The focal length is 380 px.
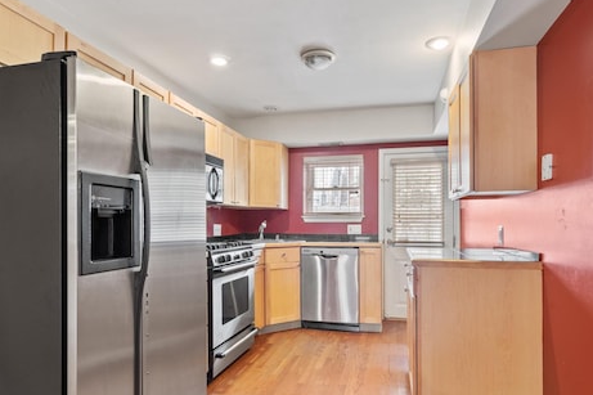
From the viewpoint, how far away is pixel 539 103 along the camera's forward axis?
2048 millimetres

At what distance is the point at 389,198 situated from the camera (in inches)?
184

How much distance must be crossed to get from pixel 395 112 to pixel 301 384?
120 inches

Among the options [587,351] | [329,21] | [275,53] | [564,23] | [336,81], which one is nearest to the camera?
[587,351]

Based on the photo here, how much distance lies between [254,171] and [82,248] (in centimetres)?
311

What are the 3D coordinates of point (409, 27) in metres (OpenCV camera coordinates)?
(0.76, -1.13, 2.66)

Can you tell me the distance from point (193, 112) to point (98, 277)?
2118 millimetres

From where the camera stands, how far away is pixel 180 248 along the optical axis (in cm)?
204

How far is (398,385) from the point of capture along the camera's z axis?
105 inches

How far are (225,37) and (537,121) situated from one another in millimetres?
2072

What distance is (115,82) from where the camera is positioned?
1674 millimetres

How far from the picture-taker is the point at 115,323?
157 centimetres

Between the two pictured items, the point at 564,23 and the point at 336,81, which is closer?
the point at 564,23

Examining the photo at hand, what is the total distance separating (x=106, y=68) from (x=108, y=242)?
1231mm

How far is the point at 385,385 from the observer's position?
8.72ft

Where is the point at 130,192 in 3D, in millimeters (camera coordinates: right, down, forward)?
(-731, -17, 1728)

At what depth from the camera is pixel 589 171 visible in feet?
5.03

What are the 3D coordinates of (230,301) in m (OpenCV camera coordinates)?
(-0.54, 0.87, 3.14)

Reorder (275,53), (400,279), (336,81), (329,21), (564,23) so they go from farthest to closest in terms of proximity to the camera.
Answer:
1. (400,279)
2. (336,81)
3. (275,53)
4. (329,21)
5. (564,23)

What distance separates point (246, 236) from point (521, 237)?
3405mm

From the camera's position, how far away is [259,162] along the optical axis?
4.54 meters

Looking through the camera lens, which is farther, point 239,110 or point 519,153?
point 239,110

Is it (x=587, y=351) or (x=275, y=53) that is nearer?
(x=587, y=351)
